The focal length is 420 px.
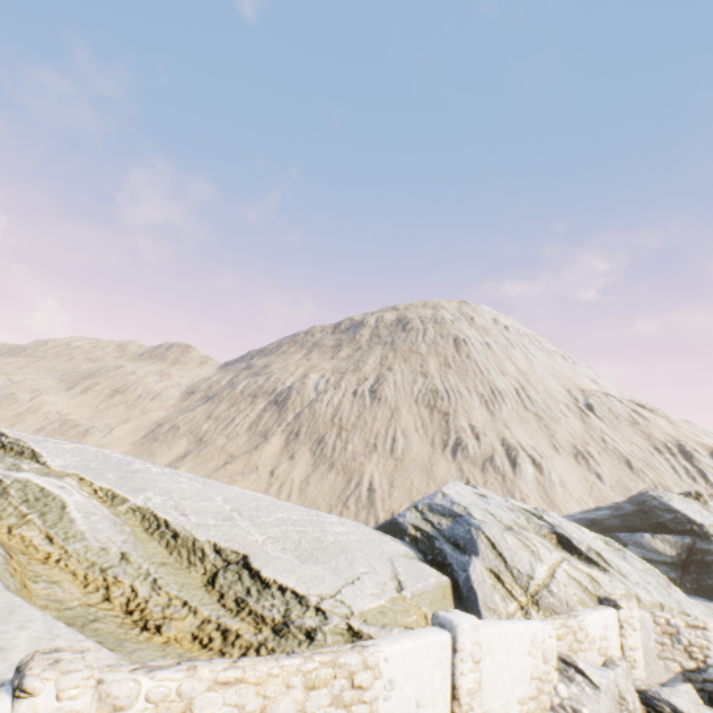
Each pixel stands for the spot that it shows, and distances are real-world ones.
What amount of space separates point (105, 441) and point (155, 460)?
35.7ft

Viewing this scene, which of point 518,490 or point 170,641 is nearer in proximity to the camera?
point 170,641

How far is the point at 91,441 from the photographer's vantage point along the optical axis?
54.5 m

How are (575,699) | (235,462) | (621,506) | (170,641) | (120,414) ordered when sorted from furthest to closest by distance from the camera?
(120,414)
(235,462)
(621,506)
(575,699)
(170,641)

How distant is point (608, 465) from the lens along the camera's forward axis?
47.7 meters

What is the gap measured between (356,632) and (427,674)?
2.14 m

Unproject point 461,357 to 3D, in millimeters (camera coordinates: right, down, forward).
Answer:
(16922, 290, 68229)

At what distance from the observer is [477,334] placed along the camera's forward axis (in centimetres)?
7839

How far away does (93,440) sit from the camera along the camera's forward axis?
55.0 metres

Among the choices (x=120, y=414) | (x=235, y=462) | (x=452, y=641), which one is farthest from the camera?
(x=120, y=414)

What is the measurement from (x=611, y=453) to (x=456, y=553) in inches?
1806

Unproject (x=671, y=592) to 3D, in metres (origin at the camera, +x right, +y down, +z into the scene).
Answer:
(10.99, 8.26, 15.20)

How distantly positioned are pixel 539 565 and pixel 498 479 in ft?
105

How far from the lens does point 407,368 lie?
65.8 meters

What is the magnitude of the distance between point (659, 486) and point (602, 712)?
146ft

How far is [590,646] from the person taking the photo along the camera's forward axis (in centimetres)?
1031

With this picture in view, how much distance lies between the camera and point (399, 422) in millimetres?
52752

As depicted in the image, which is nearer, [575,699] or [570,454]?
[575,699]

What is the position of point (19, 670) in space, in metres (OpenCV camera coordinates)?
(-3.47, 3.23, 4.36)

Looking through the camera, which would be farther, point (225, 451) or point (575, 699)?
point (225, 451)

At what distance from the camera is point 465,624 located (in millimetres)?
7817

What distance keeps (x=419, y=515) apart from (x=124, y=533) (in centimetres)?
1018

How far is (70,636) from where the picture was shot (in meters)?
6.34
